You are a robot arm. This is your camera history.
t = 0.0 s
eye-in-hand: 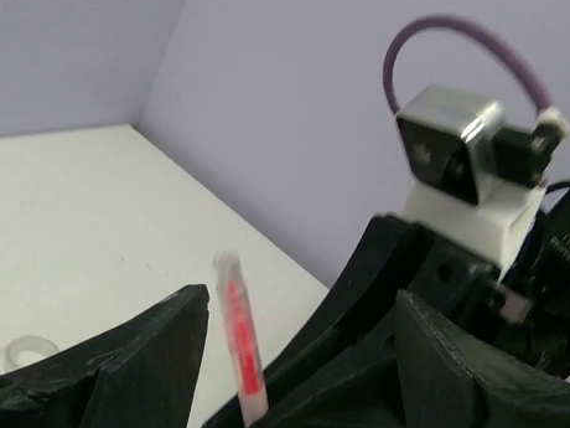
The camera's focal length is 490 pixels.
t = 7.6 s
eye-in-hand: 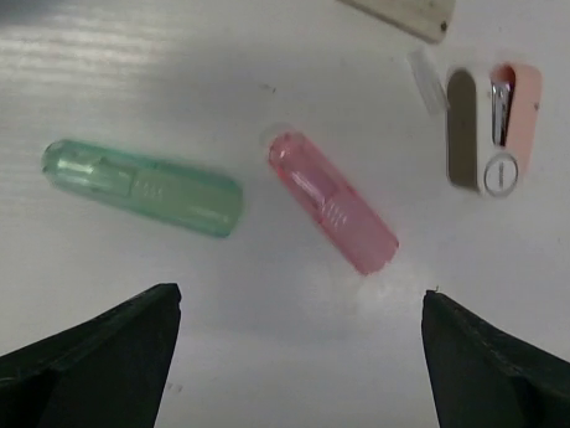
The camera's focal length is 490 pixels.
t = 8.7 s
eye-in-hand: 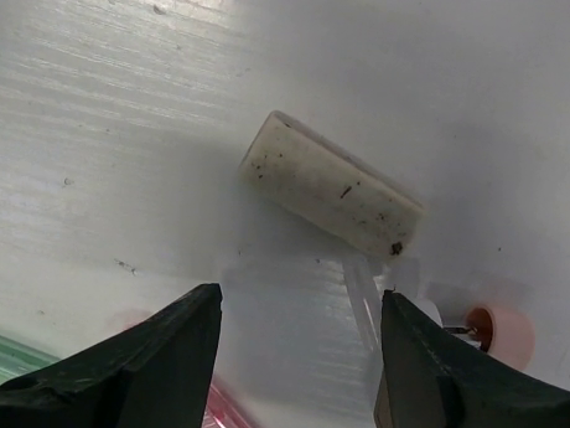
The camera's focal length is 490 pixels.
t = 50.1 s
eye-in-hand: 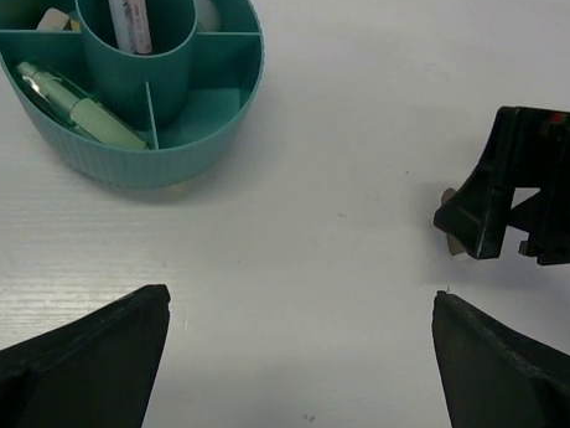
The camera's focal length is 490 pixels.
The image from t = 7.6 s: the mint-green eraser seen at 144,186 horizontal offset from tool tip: left: 7.0 cm
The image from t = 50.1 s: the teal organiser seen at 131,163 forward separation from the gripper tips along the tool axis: 14.2 cm
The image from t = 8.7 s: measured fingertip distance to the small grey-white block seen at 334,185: 3.7 cm
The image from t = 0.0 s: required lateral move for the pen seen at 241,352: left
